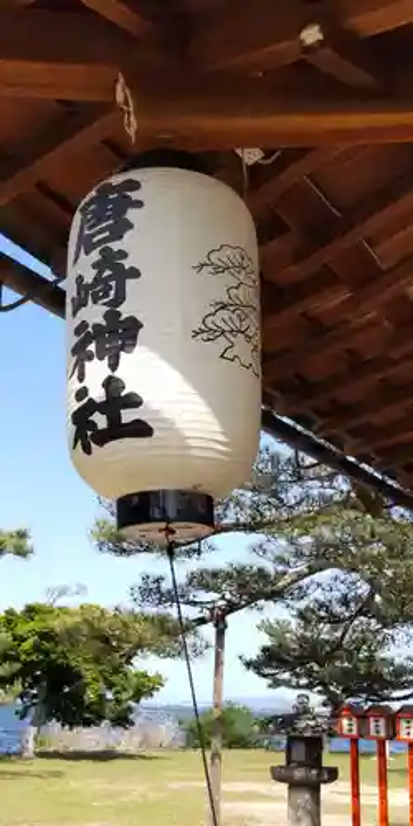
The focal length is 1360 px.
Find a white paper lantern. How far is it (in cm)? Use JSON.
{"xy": [162, 347], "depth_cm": 294.7}
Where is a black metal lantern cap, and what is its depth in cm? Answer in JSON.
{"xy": [166, 516], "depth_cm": 286.9}
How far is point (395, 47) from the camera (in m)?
3.095
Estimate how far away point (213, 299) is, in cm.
301.7
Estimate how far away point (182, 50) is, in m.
2.954
